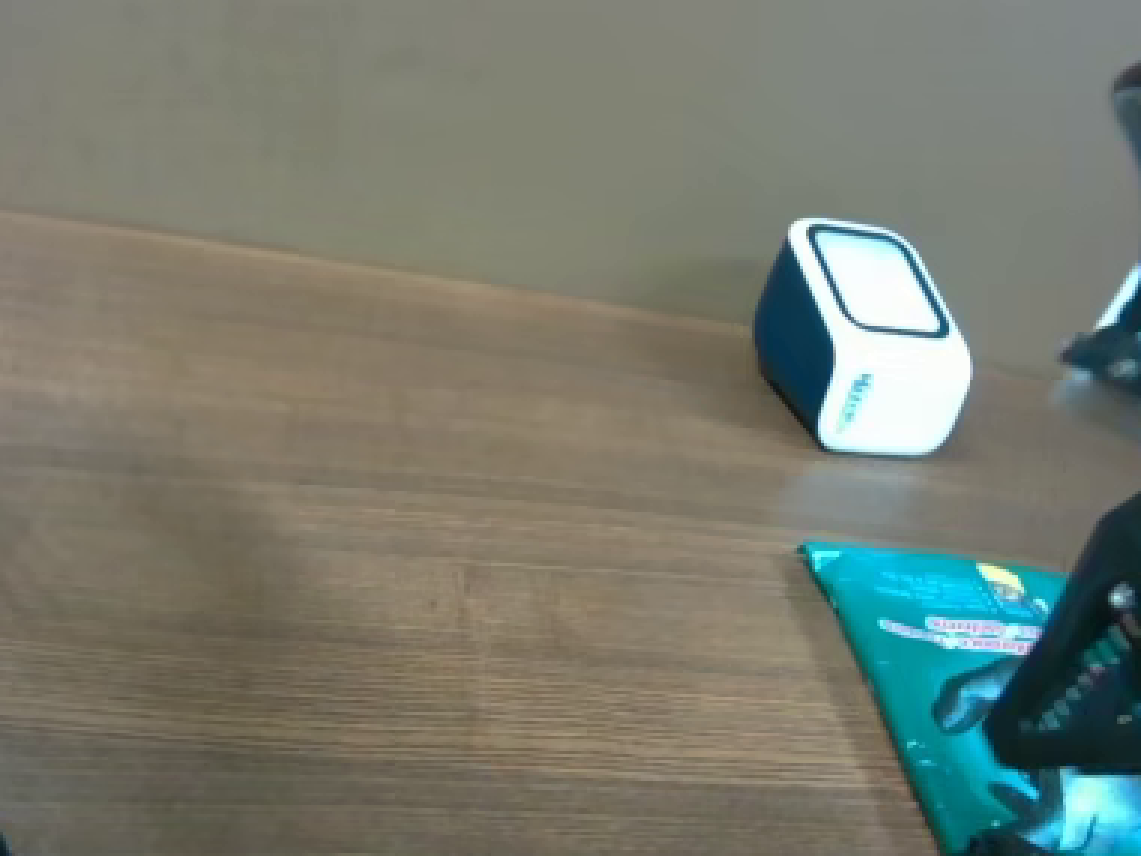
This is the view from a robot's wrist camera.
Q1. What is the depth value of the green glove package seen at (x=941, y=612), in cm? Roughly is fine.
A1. 42 centimetres

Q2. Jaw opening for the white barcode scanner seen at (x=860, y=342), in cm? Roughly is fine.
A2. 11 centimetres

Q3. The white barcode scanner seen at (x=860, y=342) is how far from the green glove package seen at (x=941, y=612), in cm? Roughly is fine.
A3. 16 centimetres

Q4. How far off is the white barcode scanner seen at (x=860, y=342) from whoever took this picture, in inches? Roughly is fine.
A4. 20 inches

